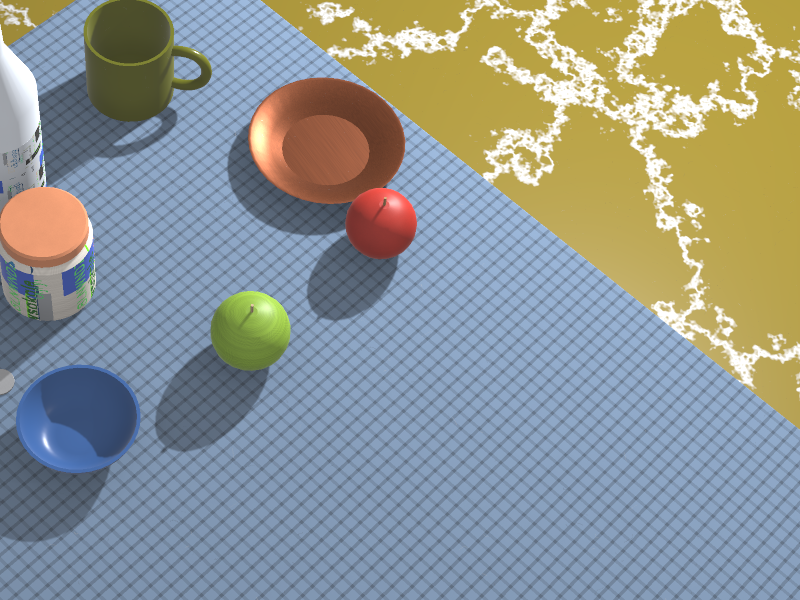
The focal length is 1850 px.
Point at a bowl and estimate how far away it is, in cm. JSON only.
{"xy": [78, 419], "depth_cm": 154.9}
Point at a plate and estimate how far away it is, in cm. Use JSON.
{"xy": [326, 140], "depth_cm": 173.1}
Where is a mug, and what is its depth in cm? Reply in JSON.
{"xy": [134, 43], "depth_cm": 174.9}
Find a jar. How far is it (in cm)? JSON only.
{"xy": [46, 254], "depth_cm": 152.2}
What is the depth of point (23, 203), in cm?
154.6
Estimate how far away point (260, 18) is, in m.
1.807
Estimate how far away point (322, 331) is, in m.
1.624
